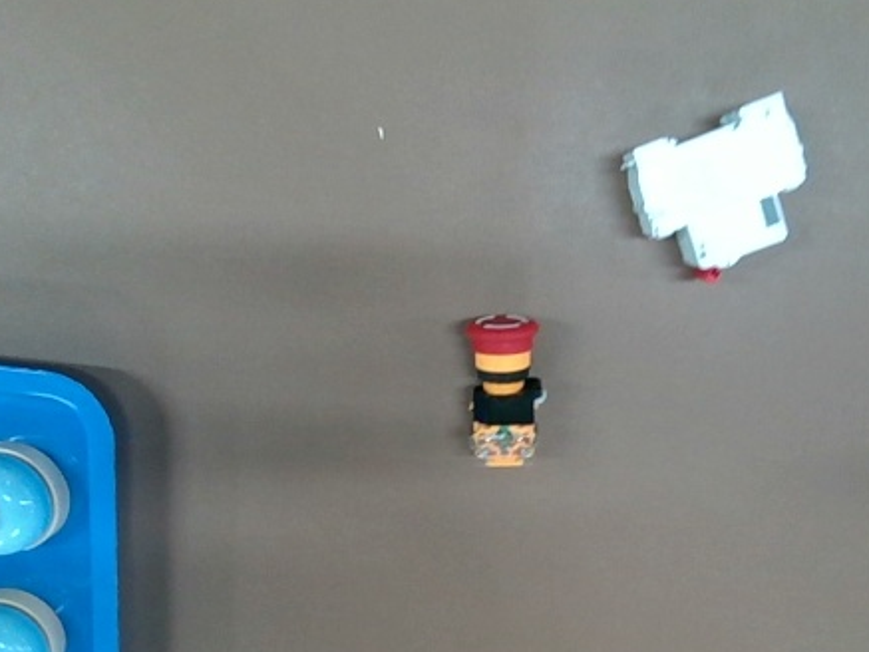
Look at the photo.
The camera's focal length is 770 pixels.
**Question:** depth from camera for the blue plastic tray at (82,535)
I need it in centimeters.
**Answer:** About 45.4 cm from the camera.

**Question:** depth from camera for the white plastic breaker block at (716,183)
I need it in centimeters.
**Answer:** About 36.6 cm from the camera.

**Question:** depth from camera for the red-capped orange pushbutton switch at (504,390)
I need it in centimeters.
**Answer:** About 40.1 cm from the camera.

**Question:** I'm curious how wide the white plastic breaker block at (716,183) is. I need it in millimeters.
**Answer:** Roughly 83 mm.

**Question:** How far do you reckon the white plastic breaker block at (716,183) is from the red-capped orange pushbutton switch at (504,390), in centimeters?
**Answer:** Approximately 14.4 cm.

